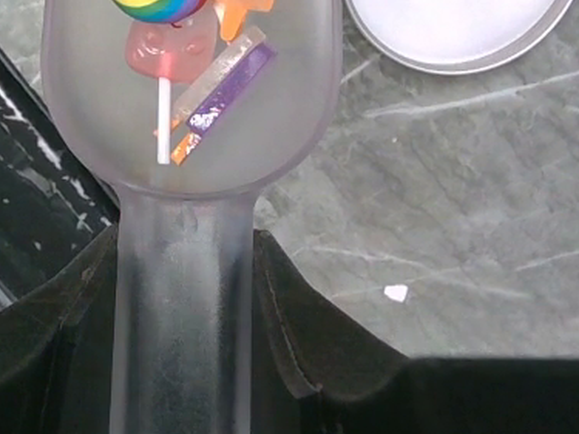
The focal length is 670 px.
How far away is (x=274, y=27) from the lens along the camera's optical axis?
133mm

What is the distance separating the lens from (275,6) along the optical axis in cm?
13.4

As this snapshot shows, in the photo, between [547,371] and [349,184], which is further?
[349,184]

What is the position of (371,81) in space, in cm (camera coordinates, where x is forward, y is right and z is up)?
(26.1, 3.1, 5.3)

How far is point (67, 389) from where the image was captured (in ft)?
0.253

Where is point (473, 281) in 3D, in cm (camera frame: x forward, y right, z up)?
(29.9, 7.7, -2.7)

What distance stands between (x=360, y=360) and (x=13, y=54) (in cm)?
22.5

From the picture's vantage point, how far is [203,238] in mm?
128

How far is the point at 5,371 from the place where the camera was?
0.068 metres

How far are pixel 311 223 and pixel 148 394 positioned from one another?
6.61 inches

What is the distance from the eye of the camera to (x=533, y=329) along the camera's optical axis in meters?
0.309

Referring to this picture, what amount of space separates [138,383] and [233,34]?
0.230ft

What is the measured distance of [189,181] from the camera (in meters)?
0.126

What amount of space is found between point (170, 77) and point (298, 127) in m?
0.027

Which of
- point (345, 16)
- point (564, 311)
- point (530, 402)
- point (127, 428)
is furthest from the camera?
point (564, 311)

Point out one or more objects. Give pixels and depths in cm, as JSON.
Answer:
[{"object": "scoop", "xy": [189, 96], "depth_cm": 13.0}]

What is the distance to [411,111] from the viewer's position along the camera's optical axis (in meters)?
0.267

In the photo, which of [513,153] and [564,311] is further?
[564,311]
